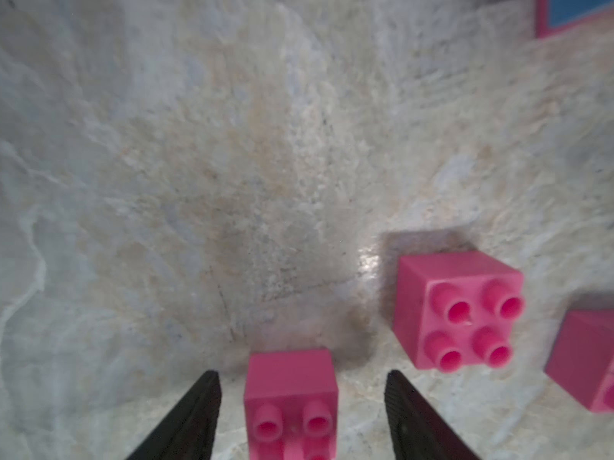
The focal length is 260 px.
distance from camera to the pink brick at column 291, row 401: 83 mm.
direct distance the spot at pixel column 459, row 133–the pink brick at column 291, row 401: 98 mm.
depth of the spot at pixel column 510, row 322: 83 mm.
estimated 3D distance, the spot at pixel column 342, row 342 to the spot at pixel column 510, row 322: 57 mm.
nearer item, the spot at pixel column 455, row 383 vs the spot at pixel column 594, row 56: The spot at pixel column 594, row 56.
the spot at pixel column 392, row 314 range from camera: 101 mm.
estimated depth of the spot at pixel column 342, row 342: 102 mm.
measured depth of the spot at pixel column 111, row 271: 86 mm.
